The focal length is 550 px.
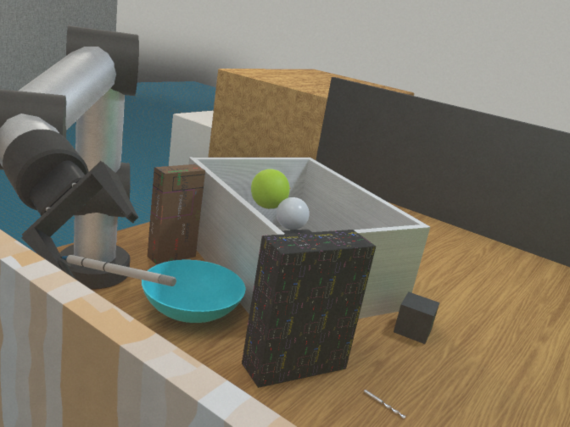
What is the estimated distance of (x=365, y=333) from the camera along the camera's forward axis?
0.925m

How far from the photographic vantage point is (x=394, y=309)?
3.299ft

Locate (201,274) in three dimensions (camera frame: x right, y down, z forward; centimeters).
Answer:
(-14.8, 10.8, 96.3)

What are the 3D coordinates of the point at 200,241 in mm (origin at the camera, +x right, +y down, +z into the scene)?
(-170, 55, 1092)

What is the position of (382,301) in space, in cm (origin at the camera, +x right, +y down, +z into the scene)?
(17.5, 15.7, 98.0)

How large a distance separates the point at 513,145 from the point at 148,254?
3.064ft

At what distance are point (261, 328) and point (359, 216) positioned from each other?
449mm

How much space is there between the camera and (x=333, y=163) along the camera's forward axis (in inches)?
66.80

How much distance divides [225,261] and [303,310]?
0.298 meters

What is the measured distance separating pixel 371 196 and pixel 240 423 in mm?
878

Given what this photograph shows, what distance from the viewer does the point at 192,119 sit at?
279.9 cm

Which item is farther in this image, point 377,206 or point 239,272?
point 377,206

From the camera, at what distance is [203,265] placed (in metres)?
0.965

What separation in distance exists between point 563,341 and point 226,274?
2.066ft

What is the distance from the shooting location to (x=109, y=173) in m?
0.518

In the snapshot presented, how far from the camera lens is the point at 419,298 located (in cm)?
95.3

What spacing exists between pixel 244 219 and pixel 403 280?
309 millimetres

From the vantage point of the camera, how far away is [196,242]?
1.070 meters

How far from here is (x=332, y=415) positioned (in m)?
0.723

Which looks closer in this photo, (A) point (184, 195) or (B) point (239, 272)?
(B) point (239, 272)
